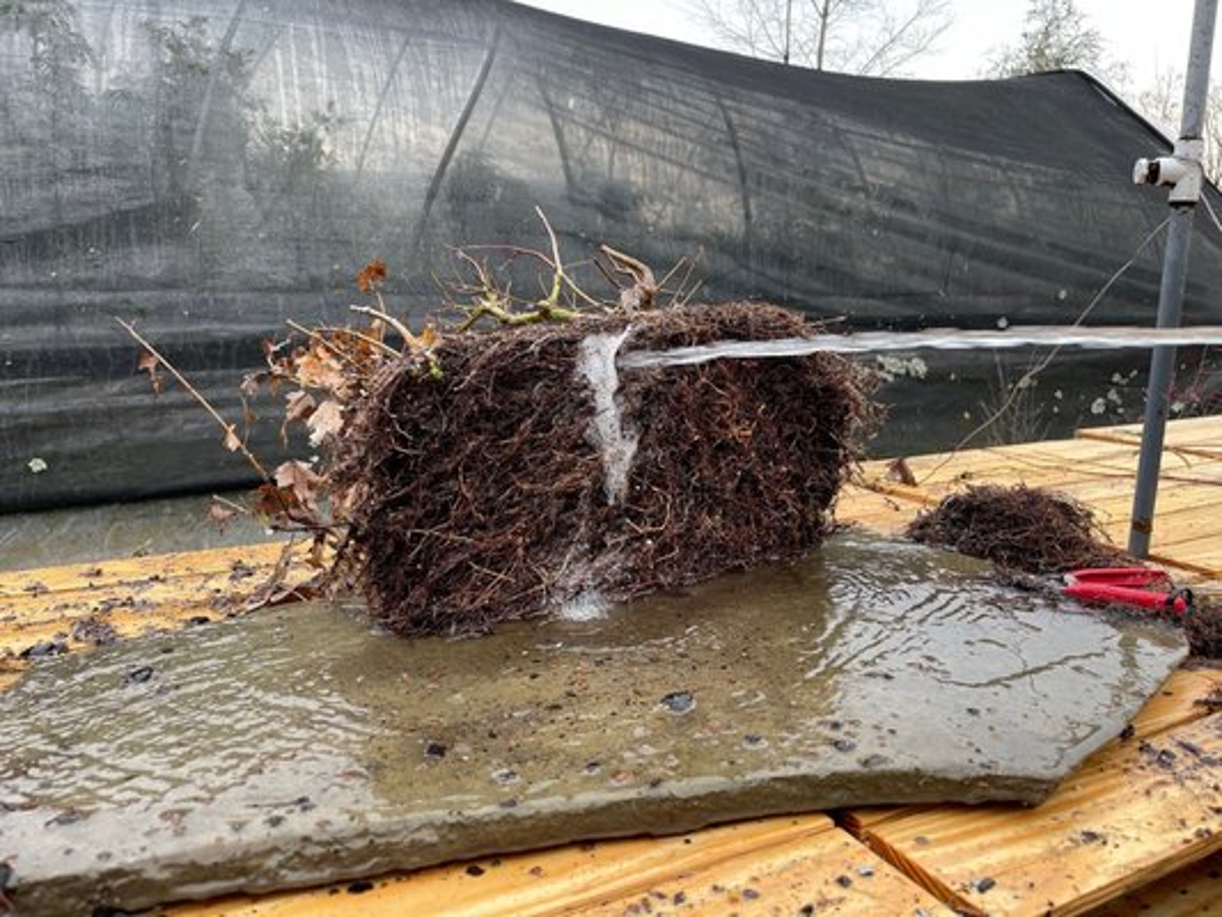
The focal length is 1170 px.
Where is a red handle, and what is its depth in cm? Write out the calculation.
Location: (1126, 597)
Edges: (1064, 588), (1186, 604)
Size in the image = √((1186 - 1064)² + (604 - 588)²) = 123 px
Physical size ≈ 11.5 cm
Depth = focal length × physical size / size in the image = 1170 × 11.5 / 123 = 109.4 cm
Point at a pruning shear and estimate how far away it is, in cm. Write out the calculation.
Location: (1129, 588)
Edges: (1067, 581), (1191, 597)
Size in the image = √((1191 - 1067)² + (597 - 581)²) = 125 px
Physical size ≈ 11.8 cm
Depth = focal length × physical size / size in the image = 1170 × 11.8 / 125 = 110.4 cm
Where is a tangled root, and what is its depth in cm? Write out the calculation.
Location: (544, 496)
Edges: (347, 514), (874, 409)
Size in the image = √((874 - 347)² + (514 - 409)²) = 537 px
Physical size ≈ 48.9 cm
Depth = focal length × physical size / size in the image = 1170 × 48.9 / 537 = 106.5 cm
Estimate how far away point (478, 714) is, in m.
0.886
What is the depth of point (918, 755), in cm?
82.7
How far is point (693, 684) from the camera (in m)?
0.921
